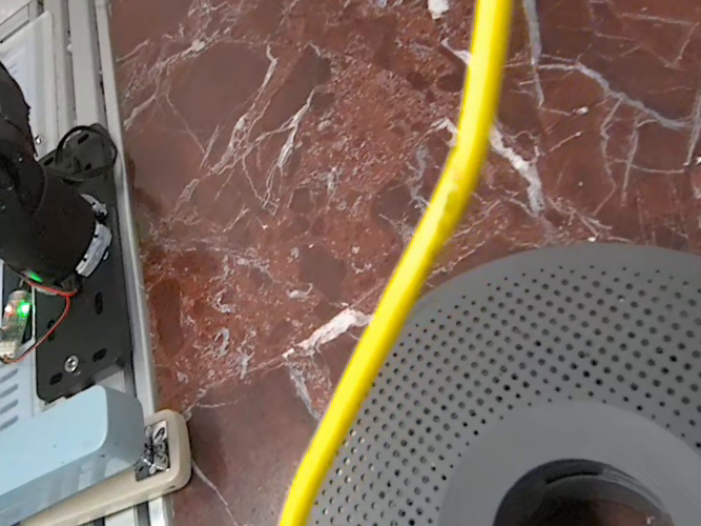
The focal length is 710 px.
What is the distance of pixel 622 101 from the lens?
37.0 centimetres

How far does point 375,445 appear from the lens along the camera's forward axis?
10.66 inches

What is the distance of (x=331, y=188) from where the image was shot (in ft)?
1.373

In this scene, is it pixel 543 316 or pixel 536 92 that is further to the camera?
pixel 536 92

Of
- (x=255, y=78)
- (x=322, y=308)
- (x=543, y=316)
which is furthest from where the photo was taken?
(x=255, y=78)

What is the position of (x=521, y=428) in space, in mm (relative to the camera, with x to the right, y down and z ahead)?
(56, 53, 256)

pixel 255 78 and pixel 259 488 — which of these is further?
pixel 255 78

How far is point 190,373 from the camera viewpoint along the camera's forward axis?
0.402m

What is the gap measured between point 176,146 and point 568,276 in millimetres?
309

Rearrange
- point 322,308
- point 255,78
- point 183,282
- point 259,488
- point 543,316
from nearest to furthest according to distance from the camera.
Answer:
point 543,316, point 259,488, point 322,308, point 183,282, point 255,78

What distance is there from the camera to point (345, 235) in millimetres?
402

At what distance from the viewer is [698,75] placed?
36.1 cm

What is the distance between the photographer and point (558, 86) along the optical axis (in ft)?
1.275

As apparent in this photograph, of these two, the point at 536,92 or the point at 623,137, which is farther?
the point at 536,92

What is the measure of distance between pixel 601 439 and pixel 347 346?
152 millimetres

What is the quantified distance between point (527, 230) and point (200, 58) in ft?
0.940

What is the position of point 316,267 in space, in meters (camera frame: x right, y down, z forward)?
(-0.022, 0.003, 0.399)

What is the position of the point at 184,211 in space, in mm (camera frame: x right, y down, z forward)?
(-113, -32, 460)

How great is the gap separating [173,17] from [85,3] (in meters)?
0.125

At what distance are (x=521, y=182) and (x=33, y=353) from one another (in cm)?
32.7

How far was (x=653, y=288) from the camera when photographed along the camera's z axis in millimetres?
258

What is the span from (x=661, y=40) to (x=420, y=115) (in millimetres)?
122

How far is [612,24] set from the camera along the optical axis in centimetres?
39.1
